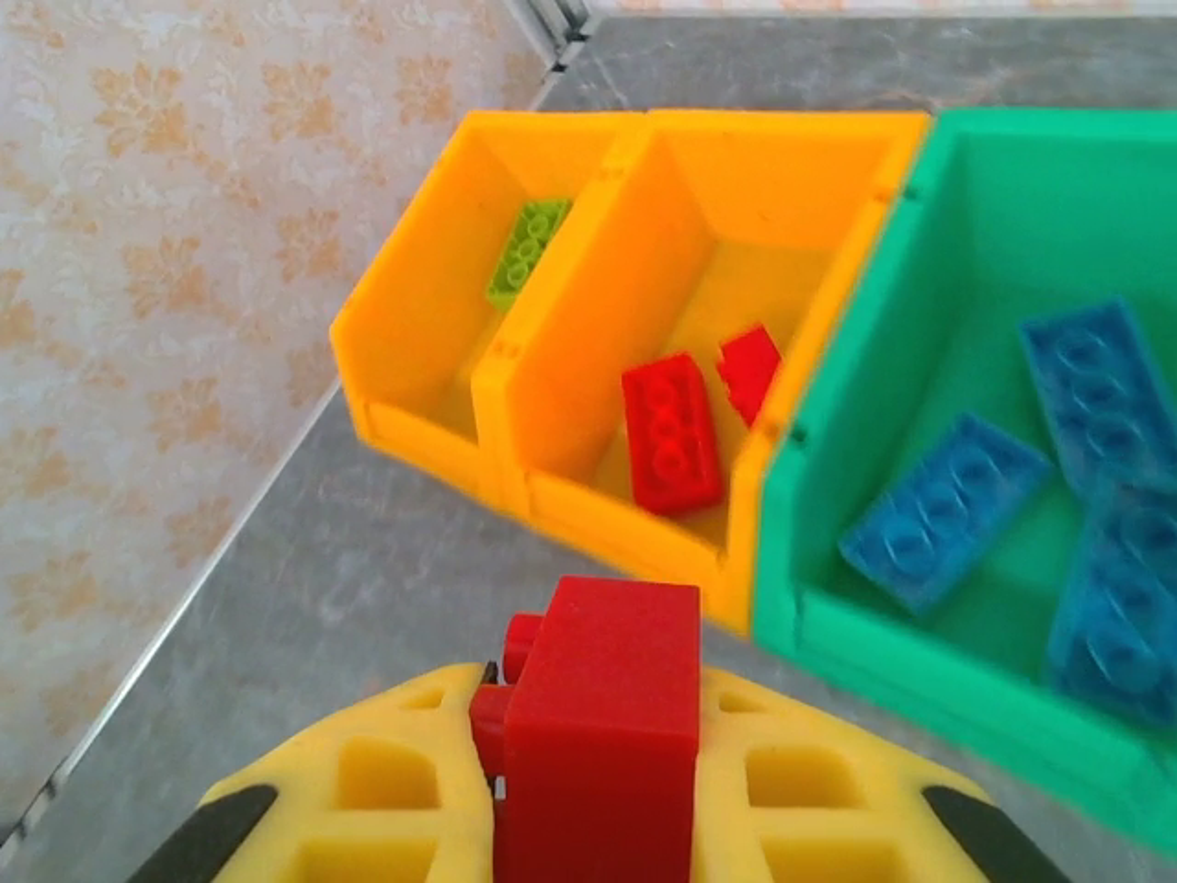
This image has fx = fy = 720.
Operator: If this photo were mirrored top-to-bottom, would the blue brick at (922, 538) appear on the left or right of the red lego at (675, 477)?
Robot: right
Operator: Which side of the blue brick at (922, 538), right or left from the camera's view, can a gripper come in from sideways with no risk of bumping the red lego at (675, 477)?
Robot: right
